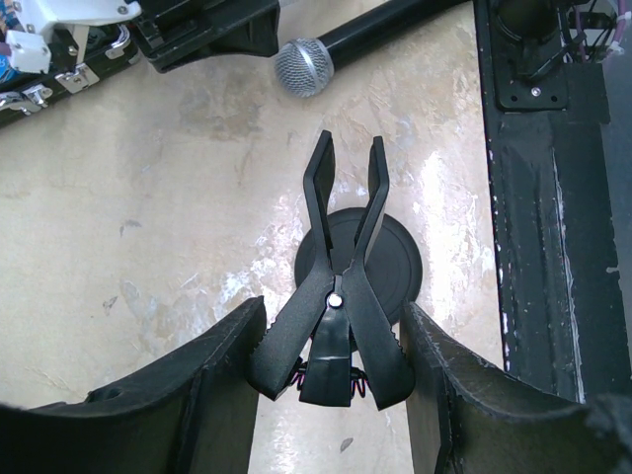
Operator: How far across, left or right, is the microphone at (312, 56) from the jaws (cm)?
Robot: 2.8 cm to the left
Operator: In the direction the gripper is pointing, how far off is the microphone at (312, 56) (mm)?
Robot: 287 mm
